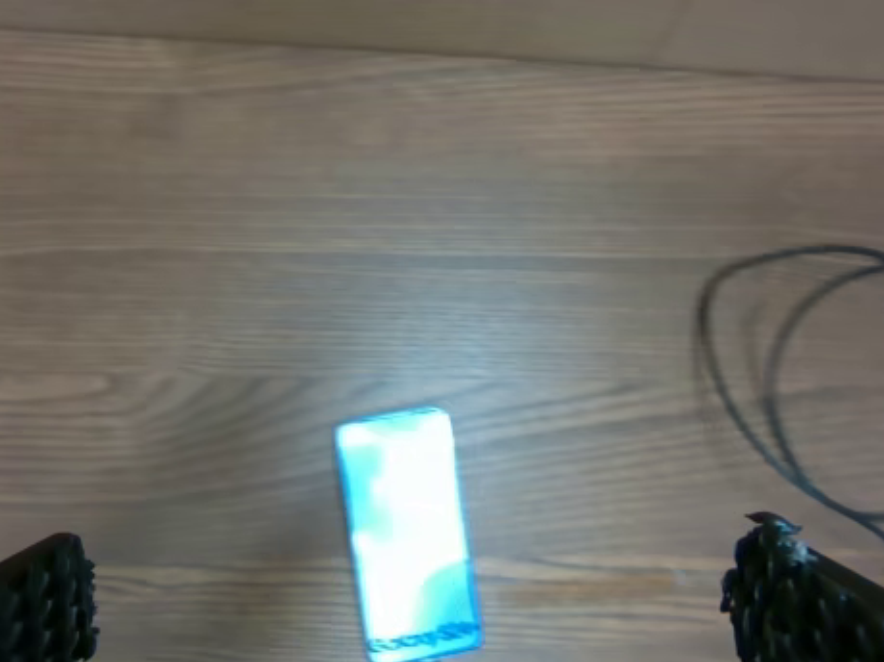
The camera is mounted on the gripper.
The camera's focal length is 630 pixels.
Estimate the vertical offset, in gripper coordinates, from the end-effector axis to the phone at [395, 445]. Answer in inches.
6.8 in down
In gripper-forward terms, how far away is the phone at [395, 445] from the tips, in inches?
11.0 in
